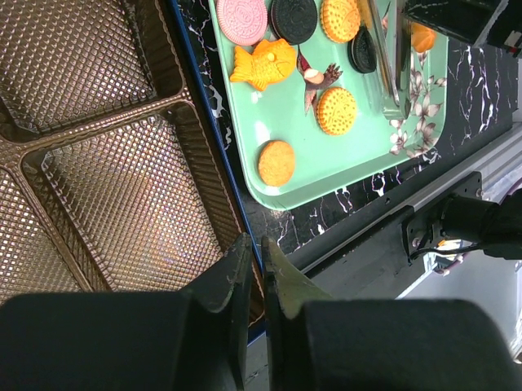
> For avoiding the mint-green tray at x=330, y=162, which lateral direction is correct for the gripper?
left
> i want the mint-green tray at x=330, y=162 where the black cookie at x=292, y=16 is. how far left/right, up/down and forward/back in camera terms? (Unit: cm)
4.8 cm left, 11.6 cm up, 7.6 cm back
